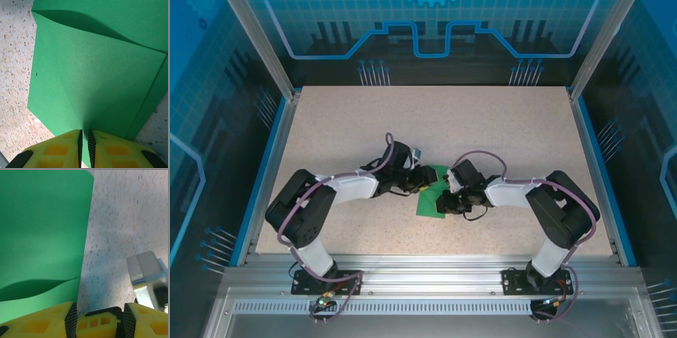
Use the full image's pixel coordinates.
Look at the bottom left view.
To be in line with the paper at column 28, row 225, the fingertips should slide 5.2 cm to the left.
In the gripper's forward direction, the gap from the tips to the paper at column 28, row 225 measures 4.2 cm.
In the gripper's own frame, the paper at column 28, row 225's up/down displacement from the approach line is 3.6 cm up.
